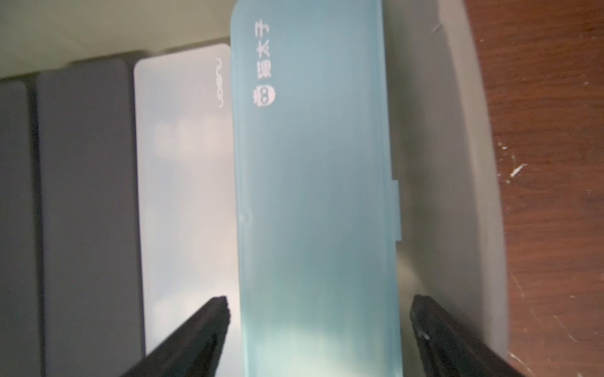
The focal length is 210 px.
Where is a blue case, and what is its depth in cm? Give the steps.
Location: (311, 179)
Edges: (236, 191), (398, 185)
Size in pixels = √((398 - 236)² + (191 - 185)²) = 162 px
Physical size ≈ 7.6 cm
Distance = focal length · physical size / size in pixels = 210 · 7.6 / 162 = 9.9 cm
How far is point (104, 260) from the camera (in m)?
0.133
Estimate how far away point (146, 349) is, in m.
0.127
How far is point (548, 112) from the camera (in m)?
0.129
